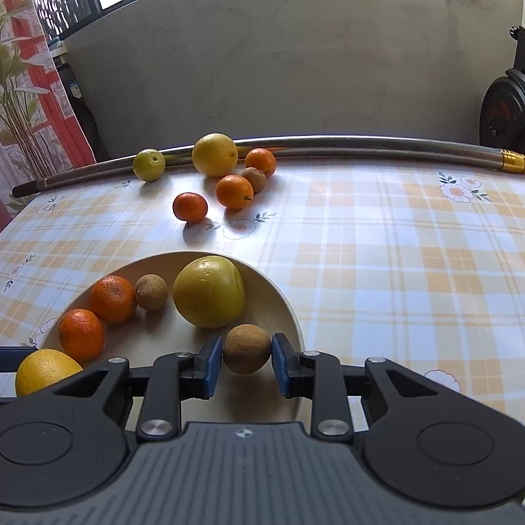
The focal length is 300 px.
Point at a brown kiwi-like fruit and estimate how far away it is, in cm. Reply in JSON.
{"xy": [247, 348], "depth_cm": 13.6}
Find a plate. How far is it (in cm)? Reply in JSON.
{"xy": [287, 311], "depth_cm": 17.3}
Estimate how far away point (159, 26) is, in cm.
102.5
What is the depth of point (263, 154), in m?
0.327
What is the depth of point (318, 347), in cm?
18.1
